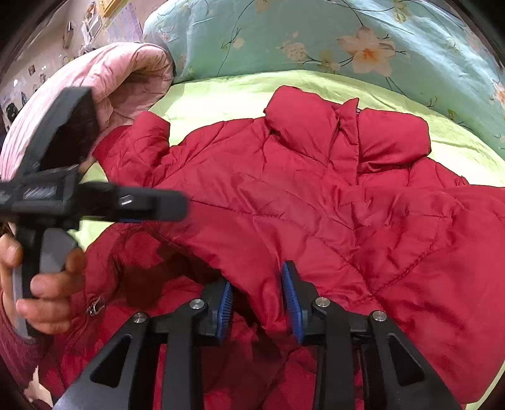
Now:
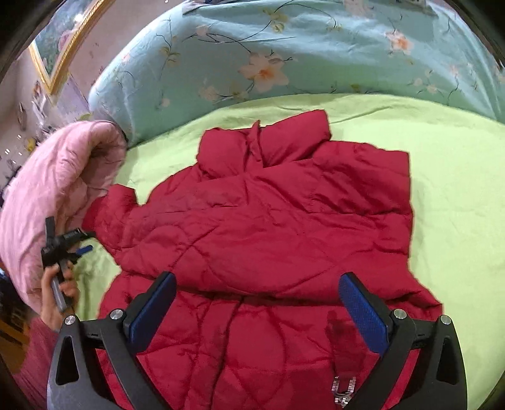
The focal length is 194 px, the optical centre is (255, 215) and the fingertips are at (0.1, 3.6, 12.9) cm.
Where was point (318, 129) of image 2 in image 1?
[424, 141]
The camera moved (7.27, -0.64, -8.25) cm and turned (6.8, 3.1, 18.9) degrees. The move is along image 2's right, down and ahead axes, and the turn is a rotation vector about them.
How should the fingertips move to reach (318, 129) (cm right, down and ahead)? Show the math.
Same point in image 1: (424, 141)
Lens distortion: too large to triangulate
Depth ≈ 28.6 cm
Right of the camera ≈ 10.4 cm
Down from the camera ≈ -14.3 cm
Offset = (right, down, depth) − fingertips = (10.4, -14.3, 28.6) − (0.1, 3.6, 12.9) = (10.3, -17.9, 15.7) cm
Between the fingers? no
